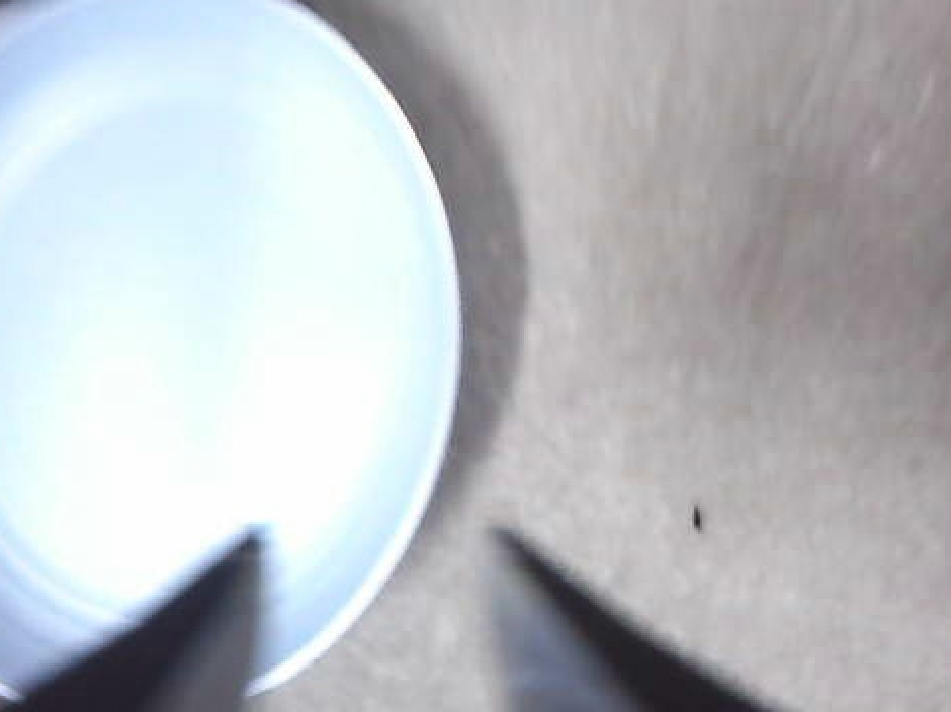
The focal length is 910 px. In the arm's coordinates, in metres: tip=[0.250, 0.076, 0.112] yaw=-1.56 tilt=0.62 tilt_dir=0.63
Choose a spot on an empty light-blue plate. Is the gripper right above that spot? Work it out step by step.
Empty light-blue plate: at (140, 314)
Going straight down, the gripper lands at: (545, 541)
Gap right in the image ≈ -0.116 m
Gap up in the image ≈ 0.061 m
Image right, in the arm's axes = (cos(yaw), sin(yaw)) = (cos(-1.56), sin(-1.56)) = (0.011, -1.000)
Image up, in the arm's axes = (-sin(yaw), cos(yaw)) = (1.000, 0.011)
Move = gap right × image right + gap up × image up = -0.116 × (0.011, -1.000) + 0.061 × (1.000, 0.011) = (0.060, 0.117) m
Goal = tip + move = (0.250, 0.076) + (0.060, 0.117) = (0.310, 0.193) m
Length of the move = √(0.060² + 0.117²) = 0.131 m
Lined up (within 0.02 m)? 0.131 ≥ 0.02, so no
